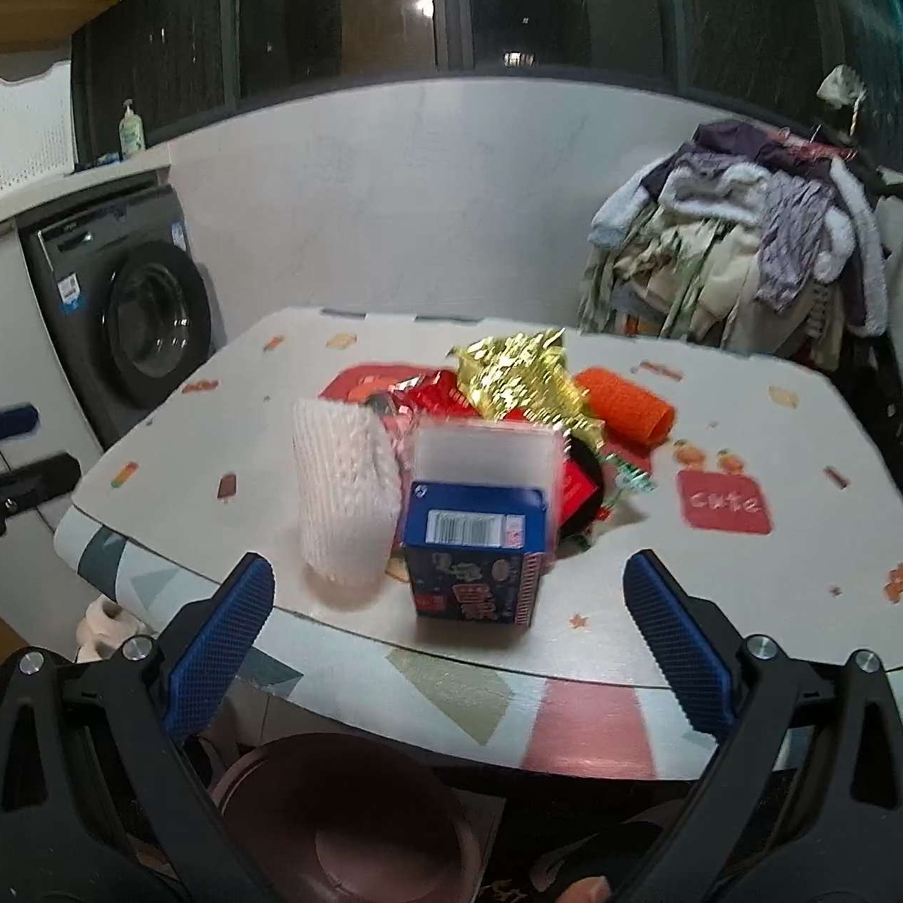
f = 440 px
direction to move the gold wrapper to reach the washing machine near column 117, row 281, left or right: left
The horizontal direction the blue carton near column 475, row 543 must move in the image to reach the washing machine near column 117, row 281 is left.
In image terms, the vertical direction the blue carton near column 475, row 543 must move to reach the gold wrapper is up.
